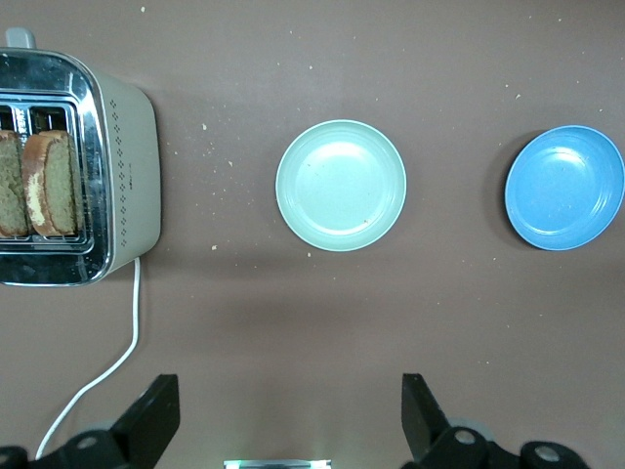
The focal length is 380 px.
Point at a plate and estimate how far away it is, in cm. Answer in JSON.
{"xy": [342, 173], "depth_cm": 58.7}
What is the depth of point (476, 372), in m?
0.675
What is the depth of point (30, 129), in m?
0.389
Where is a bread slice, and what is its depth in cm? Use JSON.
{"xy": [49, 150], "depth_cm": 35.8}
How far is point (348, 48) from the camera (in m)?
0.556
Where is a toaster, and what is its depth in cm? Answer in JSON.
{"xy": [51, 92], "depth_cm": 37.7}
